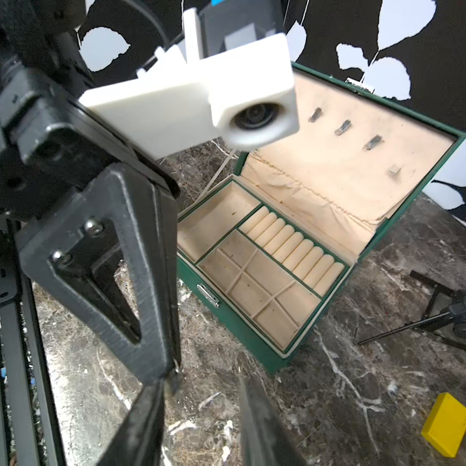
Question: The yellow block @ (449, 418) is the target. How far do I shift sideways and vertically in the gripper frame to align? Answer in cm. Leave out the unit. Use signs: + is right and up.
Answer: [29.3, -22.2]

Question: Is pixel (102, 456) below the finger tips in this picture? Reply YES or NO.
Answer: YES

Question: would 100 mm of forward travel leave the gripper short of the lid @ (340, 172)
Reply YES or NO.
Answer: YES

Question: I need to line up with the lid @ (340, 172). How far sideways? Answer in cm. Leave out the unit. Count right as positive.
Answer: 17.8

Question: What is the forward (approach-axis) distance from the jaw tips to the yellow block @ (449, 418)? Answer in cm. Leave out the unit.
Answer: 12.5

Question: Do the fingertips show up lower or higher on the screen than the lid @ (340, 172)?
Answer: lower

